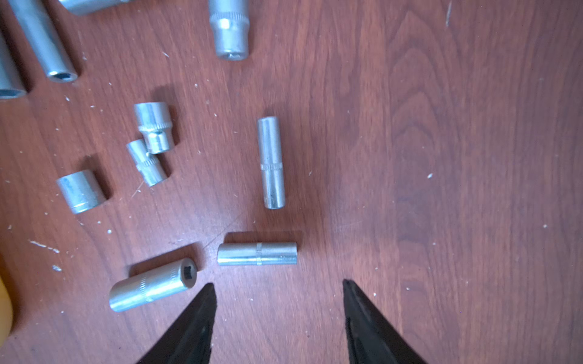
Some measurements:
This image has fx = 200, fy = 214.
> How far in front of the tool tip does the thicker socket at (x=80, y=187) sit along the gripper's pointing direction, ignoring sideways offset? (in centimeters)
Roughly 3 cm ahead of the tips.
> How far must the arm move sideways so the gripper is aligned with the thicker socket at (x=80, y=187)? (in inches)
Around 4 in to the left.
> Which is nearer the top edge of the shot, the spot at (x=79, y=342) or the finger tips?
The finger tips are nearer the top of the shot than the spot at (x=79, y=342).
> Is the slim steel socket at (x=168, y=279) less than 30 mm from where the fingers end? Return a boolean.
false
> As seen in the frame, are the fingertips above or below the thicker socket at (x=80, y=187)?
In the frame, the fingertips are below the thicker socket at (x=80, y=187).
